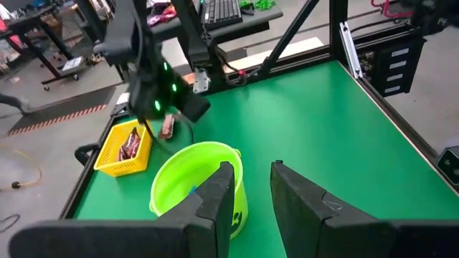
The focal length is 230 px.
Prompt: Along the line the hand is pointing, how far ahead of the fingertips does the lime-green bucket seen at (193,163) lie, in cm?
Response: Approx. 28.3 centimeters.

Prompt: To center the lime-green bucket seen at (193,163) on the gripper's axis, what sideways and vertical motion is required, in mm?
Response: Go 80 millimeters to the left and 146 millimeters down.

